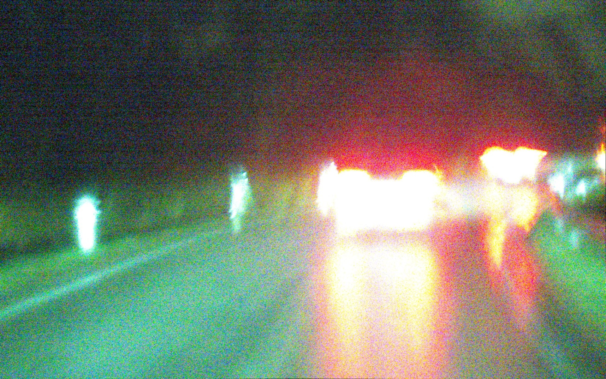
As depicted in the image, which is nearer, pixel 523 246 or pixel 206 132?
pixel 523 246

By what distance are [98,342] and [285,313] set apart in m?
2.24

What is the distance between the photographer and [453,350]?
8.59 meters

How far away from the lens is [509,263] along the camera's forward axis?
14813 millimetres

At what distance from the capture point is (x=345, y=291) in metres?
11.7

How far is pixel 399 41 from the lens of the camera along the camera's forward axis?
45.3 metres

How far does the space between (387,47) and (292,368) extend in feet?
110

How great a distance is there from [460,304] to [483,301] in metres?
0.34

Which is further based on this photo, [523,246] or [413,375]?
[523,246]

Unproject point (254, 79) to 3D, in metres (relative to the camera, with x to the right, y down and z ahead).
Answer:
(-1.79, -4.10, 42.01)

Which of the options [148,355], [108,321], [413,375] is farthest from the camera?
[108,321]

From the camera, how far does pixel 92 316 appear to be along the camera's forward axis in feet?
32.6

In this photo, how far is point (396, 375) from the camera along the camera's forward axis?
297 inches

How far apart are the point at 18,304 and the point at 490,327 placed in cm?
458

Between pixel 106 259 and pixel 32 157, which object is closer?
pixel 106 259

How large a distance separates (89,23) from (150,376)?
702 inches

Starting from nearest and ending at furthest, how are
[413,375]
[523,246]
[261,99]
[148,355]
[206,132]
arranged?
[413,375] < [148,355] < [523,246] < [206,132] < [261,99]

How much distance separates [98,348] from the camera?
27.7 ft

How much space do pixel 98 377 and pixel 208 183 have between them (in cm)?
2531

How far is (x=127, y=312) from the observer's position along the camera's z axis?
10.3 meters

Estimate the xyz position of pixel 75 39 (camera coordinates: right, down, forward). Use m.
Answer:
(-5.64, -3.63, 27.05)

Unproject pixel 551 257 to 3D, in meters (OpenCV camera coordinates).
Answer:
(3.56, 1.02, 15.35)

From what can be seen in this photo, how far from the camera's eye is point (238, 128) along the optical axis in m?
34.9
